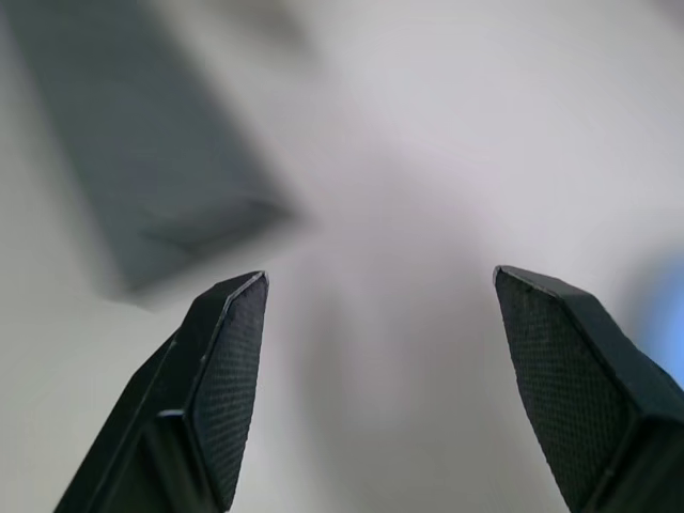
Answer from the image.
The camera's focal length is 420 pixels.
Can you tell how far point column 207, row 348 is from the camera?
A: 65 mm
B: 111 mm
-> A
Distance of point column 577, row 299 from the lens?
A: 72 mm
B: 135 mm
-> A
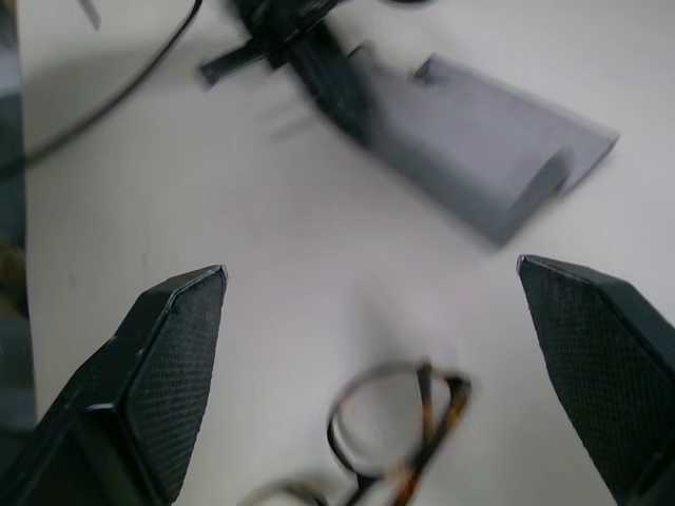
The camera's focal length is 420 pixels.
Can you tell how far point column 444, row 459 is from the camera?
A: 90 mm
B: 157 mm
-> B
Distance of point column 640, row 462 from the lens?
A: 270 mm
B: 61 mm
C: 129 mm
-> B
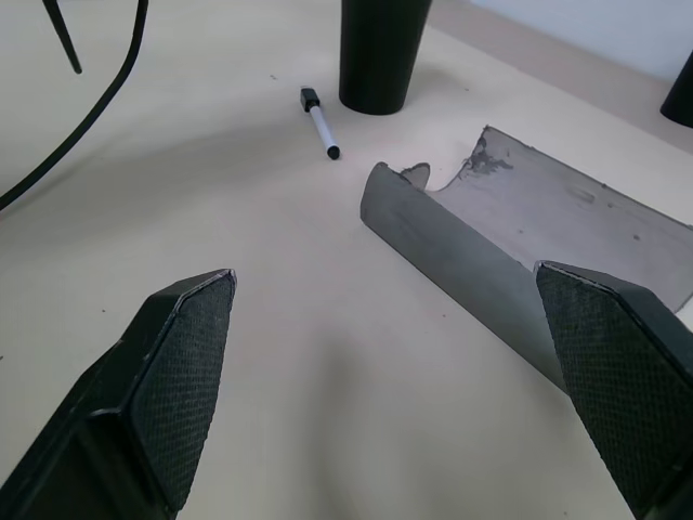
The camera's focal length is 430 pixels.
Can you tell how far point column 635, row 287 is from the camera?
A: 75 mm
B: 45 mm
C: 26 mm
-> A
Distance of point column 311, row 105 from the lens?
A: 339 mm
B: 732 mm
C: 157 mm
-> A
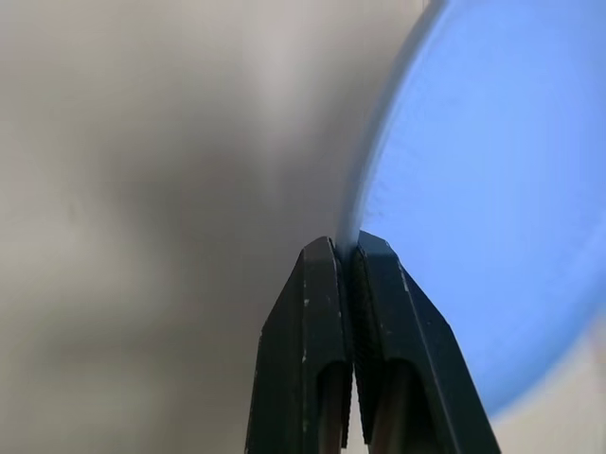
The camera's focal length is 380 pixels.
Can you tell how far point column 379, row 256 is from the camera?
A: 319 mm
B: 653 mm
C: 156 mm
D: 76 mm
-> D
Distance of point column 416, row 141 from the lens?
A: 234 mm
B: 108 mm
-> B
